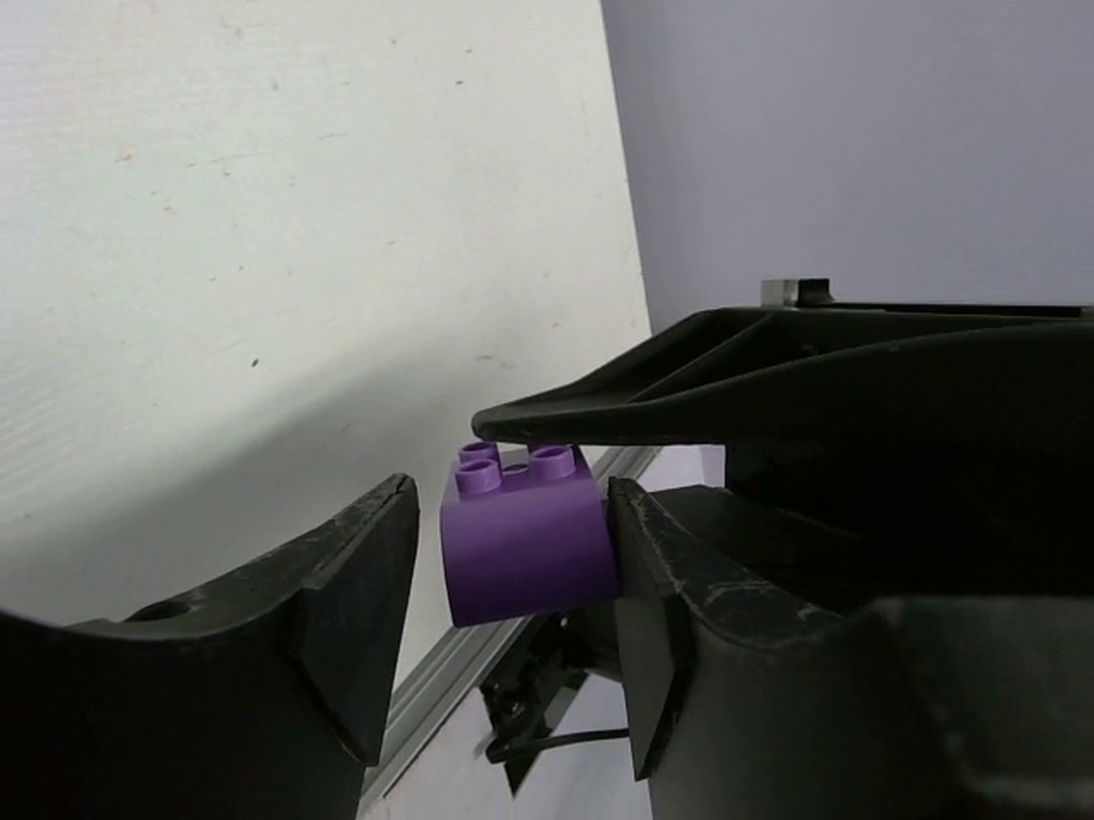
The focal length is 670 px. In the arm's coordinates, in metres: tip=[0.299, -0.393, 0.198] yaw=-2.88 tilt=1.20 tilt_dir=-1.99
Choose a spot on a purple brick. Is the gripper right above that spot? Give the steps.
Purple brick: pixel (525, 545)
Where the gripper would land: (106, 441)
Error right in the picture ≈ -0.017 m, after correcting for the viewing angle (in raw pixels, the point is right of the landing spot)
Error up in the picture ≈ -0.006 m
Picture right, in the arm's axes = (cos(yaw), sin(yaw)) = (cos(-2.88), sin(-2.88)) = (-0.966, -0.259)
Picture up, in the arm's axes = (-sin(yaw), cos(yaw)) = (0.259, -0.966)
Move = error right × picture right + error up × picture up = -0.017 × (-0.966, -0.259) + (-0.006) × (0.259, -0.966) = (0.015, 0.010) m
Target = tip + move = (0.299, -0.393) + (0.015, 0.010) = (0.314, -0.383) m
Distance to move = √(0.015² + 0.010²) = 0.018 m
Lined up (within 0.02 m)? 0.018 < 0.02, so yes
